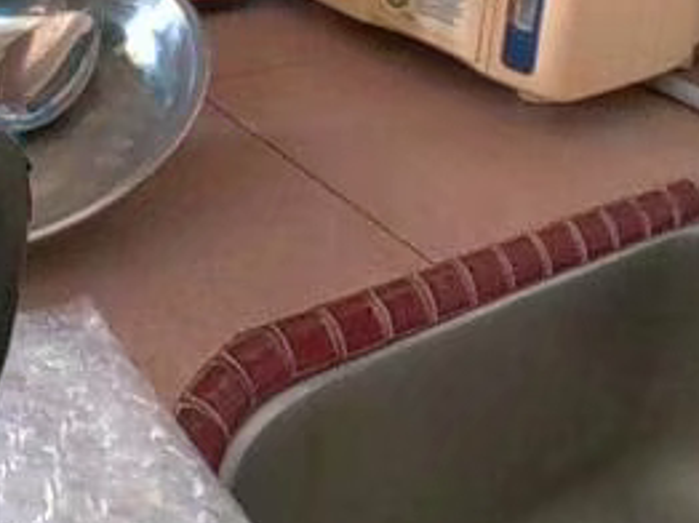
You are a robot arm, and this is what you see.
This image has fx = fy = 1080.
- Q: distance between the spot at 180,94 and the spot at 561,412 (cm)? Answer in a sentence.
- The estimated distance from the spot at 561,412 to the spot at 180,94 is 20.4 centimeters.
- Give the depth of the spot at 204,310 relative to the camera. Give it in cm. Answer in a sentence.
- The depth of the spot at 204,310 is 35.6 centimeters.
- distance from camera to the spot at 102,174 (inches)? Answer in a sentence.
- The spot at 102,174 appears at a camera distance of 15.1 inches.
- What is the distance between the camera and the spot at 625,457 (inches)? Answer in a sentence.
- From the viewpoint of this photo, the spot at 625,457 is 19.4 inches away.
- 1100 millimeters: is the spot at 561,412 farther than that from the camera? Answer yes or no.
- no
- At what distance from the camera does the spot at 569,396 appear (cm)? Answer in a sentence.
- The distance from the camera to the spot at 569,396 is 45.1 centimeters.
